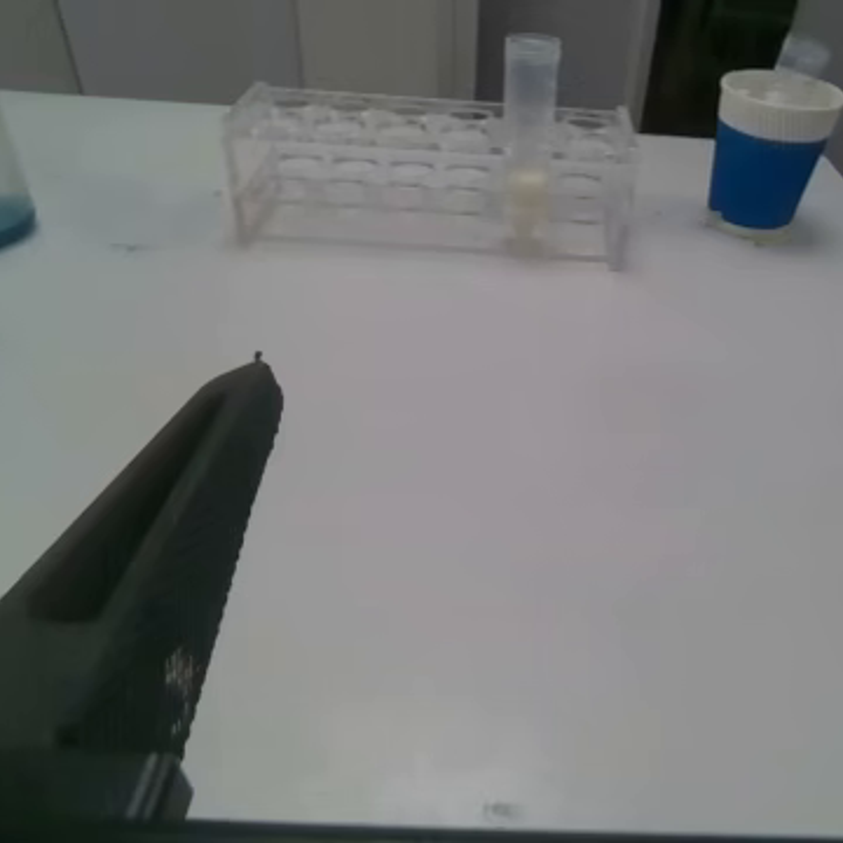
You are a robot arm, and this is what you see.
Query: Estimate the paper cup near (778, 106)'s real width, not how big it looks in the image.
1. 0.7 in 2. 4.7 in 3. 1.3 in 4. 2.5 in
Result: 4. 2.5 in
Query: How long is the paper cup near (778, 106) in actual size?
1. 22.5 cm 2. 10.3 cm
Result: 2. 10.3 cm
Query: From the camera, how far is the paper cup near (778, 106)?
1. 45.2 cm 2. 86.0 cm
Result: 1. 45.2 cm
